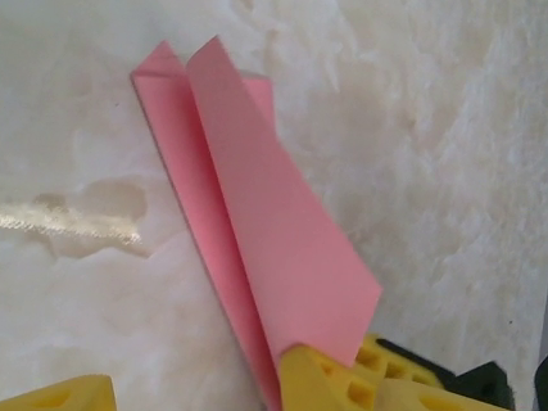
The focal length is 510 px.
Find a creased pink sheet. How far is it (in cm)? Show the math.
Position in the image: (294, 284)
Opposite edges: (192, 57), (327, 354)
Span in the image = √((327 - 192)² + (354 - 57)²) = 326 px
Real span ≈ 11.6 cm
Depth = focal length · real span / span in the image = 510 · 11.6 / 326 = 18.1 cm
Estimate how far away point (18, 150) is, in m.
0.147
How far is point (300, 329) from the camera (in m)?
0.184
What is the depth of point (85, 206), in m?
0.164
